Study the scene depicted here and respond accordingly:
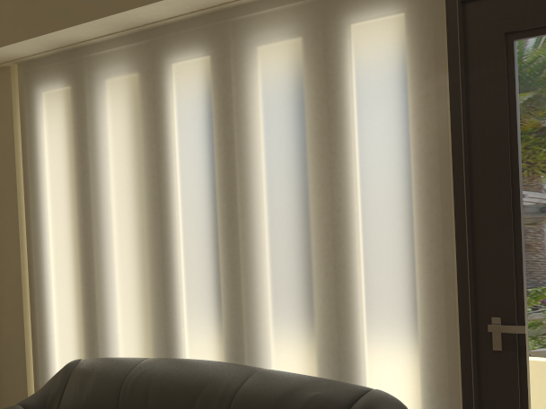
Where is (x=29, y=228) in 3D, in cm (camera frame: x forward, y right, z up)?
(492, -147, -15)

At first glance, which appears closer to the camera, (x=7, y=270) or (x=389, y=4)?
(x=389, y=4)

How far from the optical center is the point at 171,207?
4139 millimetres

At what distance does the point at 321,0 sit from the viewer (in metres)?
3.52

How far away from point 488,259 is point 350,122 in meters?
0.84

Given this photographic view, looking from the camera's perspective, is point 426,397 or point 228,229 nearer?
point 426,397

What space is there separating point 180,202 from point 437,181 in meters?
1.47

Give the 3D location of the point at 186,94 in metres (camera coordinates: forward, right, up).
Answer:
(4.06, -0.43, 0.55)

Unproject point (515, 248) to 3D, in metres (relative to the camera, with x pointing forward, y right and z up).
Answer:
(3.01, 0.94, -0.17)

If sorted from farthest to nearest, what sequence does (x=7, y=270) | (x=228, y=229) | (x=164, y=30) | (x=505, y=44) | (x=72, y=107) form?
(x=7, y=270), (x=72, y=107), (x=164, y=30), (x=228, y=229), (x=505, y=44)

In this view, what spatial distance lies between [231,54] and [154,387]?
1608 millimetres

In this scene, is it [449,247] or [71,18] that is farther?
[71,18]

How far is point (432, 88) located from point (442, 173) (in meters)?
0.34

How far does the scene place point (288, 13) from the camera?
3.64 meters

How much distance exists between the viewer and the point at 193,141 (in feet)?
13.2

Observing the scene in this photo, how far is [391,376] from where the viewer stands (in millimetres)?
3303

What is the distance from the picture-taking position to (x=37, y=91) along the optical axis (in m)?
4.85

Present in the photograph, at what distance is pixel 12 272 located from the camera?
5.08 metres

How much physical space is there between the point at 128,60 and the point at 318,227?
1.52 m

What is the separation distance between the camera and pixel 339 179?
3468 mm

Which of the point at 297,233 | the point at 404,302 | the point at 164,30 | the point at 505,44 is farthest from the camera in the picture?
the point at 164,30

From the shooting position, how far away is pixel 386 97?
10.9 ft

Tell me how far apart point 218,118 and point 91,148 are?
3.21 ft
